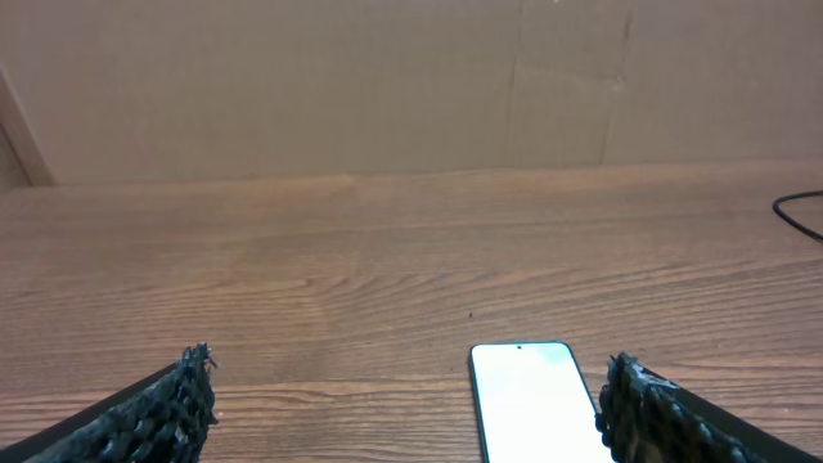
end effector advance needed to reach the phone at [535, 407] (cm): 12.1
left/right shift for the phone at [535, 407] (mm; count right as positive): +80
